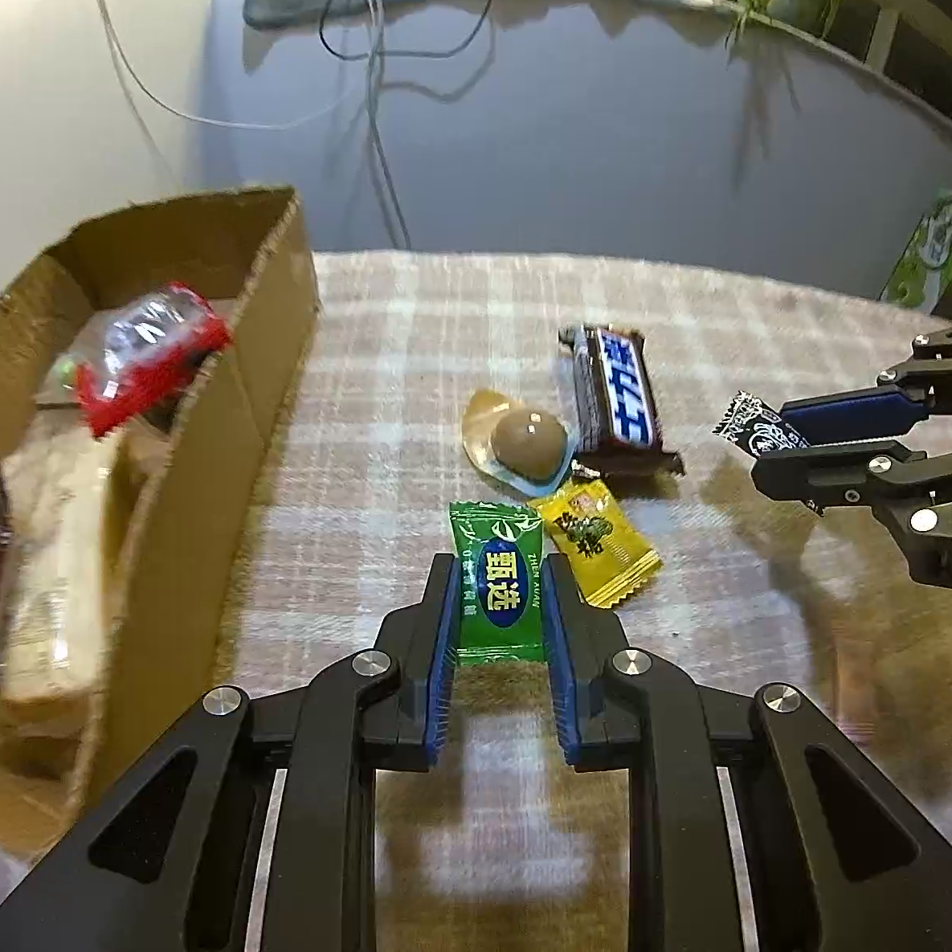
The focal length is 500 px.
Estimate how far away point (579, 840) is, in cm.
10.5
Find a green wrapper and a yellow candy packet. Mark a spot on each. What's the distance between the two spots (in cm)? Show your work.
Green wrapper: pixel (499, 540), depth ~ 12.7 cm
Yellow candy packet: pixel (610, 558), depth ~ 15.6 cm
Gap across the image ~ 3.8 cm
Depth gap = 15.6 - 12.7 = 2.9 cm
Straight-line distance = sqrt(gap across the image**2 + depth gap**2) = sqrt(3.8**2 + 2.9**2) = 4.8 cm
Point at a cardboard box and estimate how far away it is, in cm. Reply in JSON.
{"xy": [239, 247], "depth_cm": 20.9}
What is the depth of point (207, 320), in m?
0.124
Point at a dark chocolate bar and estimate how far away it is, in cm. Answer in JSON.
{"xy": [610, 373], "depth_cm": 18.9}
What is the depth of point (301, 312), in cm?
20.3
